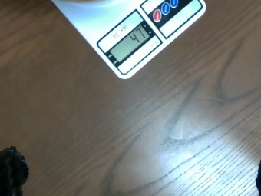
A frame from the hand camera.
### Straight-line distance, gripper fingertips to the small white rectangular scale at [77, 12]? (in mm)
253

